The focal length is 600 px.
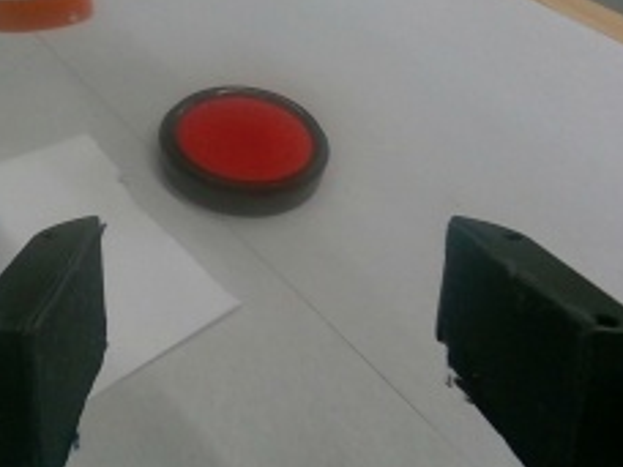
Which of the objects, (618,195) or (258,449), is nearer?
(258,449)

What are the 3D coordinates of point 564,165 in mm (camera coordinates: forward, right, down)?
(289, 113, -31)

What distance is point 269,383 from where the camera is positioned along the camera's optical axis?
0.589 ft

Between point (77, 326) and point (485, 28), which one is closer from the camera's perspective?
point (77, 326)

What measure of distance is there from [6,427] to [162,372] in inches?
4.42

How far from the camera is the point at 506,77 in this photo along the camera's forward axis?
0.334 metres

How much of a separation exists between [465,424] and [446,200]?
0.100 metres

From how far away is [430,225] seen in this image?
243mm

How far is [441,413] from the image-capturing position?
18.7 cm

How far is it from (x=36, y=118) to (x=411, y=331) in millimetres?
173

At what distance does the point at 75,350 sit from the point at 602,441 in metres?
0.067

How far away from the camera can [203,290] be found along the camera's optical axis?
0.197 m

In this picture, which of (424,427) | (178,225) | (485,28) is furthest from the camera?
(485,28)

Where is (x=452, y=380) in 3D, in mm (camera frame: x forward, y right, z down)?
(195, 43, 46)

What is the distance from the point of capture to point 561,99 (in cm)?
32.9

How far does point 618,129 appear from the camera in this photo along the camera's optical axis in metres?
0.318

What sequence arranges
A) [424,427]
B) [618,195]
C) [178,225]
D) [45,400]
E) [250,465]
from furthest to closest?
[618,195] → [178,225] → [424,427] → [250,465] → [45,400]

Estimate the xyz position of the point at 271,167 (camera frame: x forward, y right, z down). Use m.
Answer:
(0.229, -0.016, -0.025)

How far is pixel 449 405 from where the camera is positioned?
189 mm

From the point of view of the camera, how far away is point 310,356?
7.47 inches

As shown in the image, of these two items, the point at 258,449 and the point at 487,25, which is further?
the point at 487,25

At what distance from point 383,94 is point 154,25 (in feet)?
0.413

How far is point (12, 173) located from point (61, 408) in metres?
0.171
